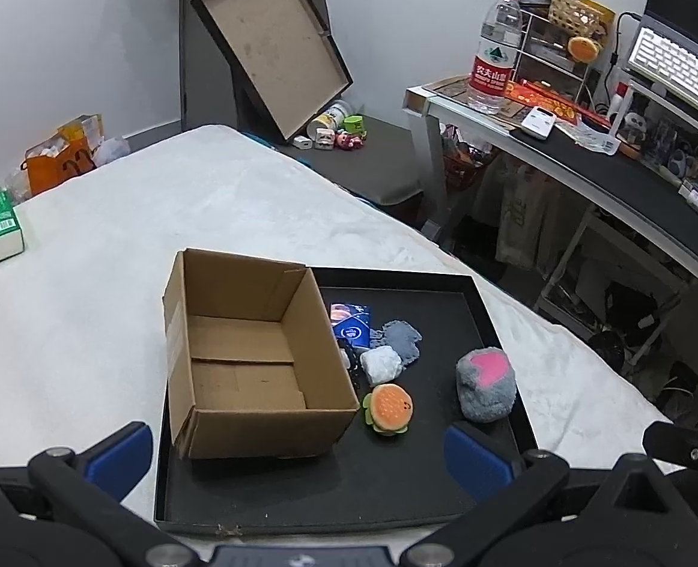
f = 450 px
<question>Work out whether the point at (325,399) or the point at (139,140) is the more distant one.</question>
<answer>the point at (139,140)</answer>
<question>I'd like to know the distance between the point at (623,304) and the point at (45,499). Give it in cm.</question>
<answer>approx. 103.8 centimeters</answer>
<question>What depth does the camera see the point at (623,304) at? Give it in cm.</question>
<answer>approx. 85.7 centimeters</answer>
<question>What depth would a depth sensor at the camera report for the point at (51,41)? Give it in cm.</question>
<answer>approx. 110.4 centimeters</answer>
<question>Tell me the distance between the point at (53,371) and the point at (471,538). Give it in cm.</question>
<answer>approx. 50.8 centimeters</answer>
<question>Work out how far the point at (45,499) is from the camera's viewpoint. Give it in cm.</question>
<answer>approx. 6.6 centimeters</answer>
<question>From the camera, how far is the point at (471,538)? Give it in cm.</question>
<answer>approx. 6.0 centimeters</answer>
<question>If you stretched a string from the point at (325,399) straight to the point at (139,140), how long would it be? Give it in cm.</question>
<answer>approx. 160.2 centimeters</answer>
